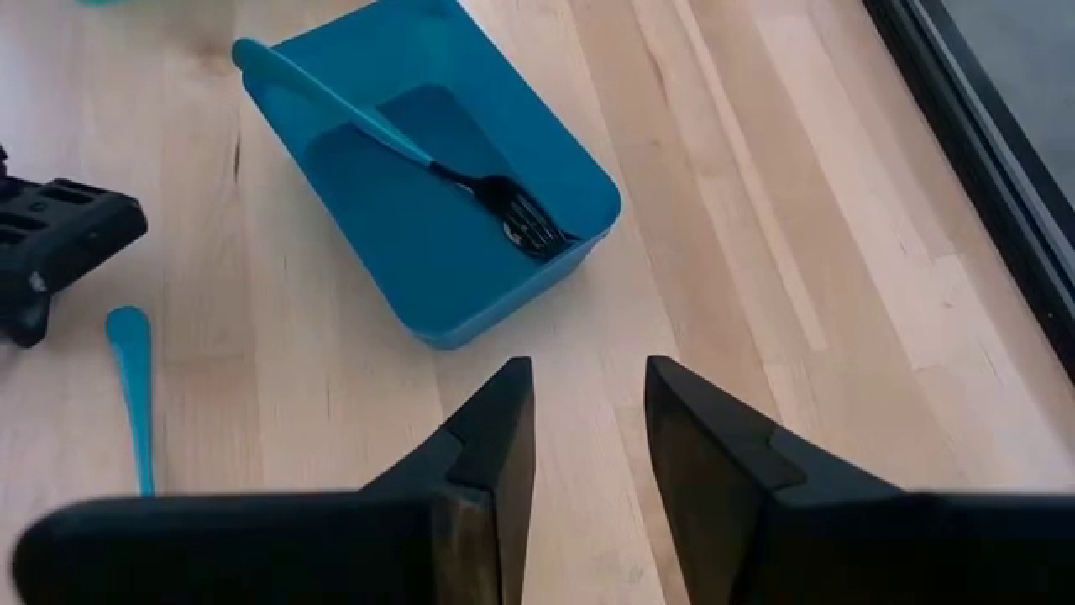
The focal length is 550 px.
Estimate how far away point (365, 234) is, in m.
0.326
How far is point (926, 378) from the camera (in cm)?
32.7
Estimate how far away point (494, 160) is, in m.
0.350
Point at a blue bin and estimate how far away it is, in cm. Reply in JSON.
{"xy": [400, 56], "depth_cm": 34.0}
